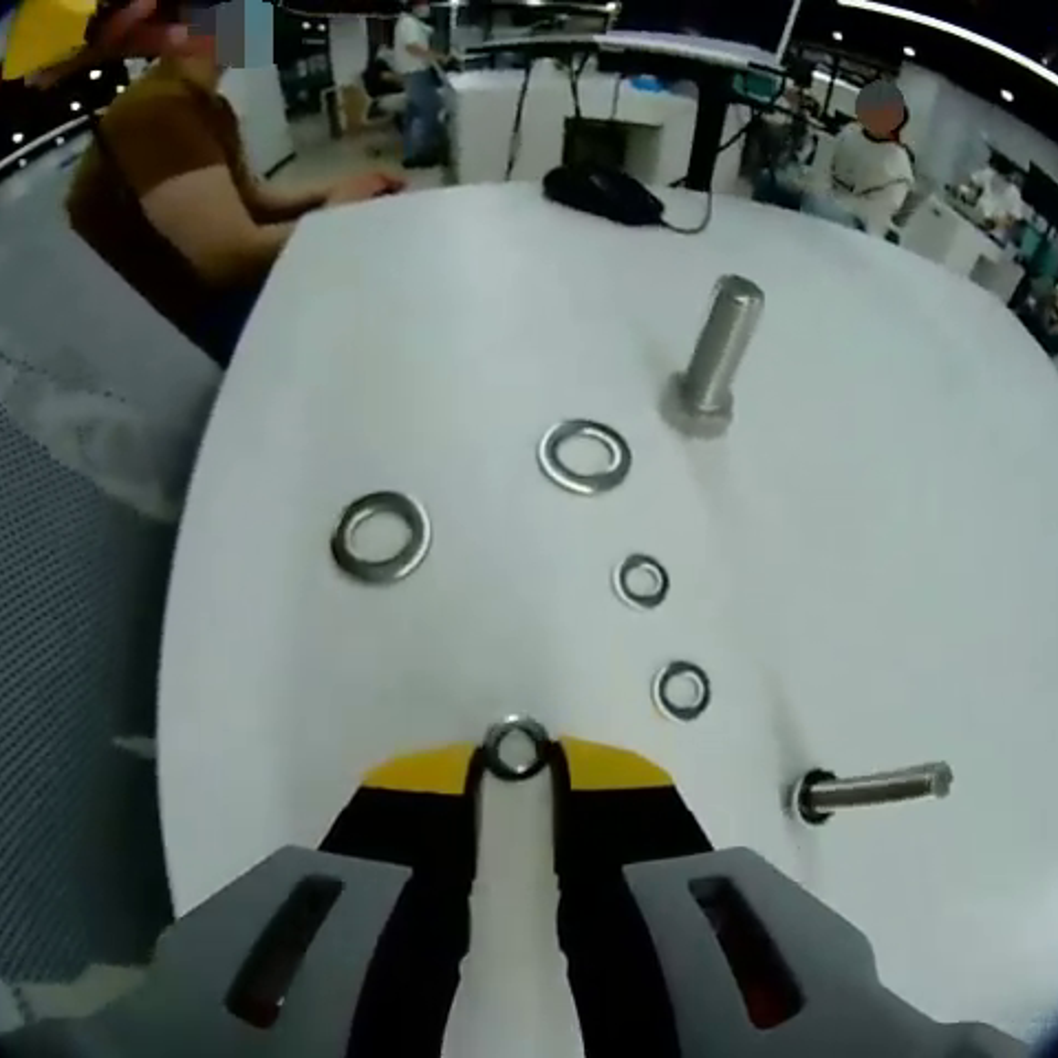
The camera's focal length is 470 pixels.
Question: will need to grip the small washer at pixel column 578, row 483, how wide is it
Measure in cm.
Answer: Close to 3.5 cm.

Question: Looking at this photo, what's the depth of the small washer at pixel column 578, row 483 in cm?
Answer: Roughly 16.9 cm.

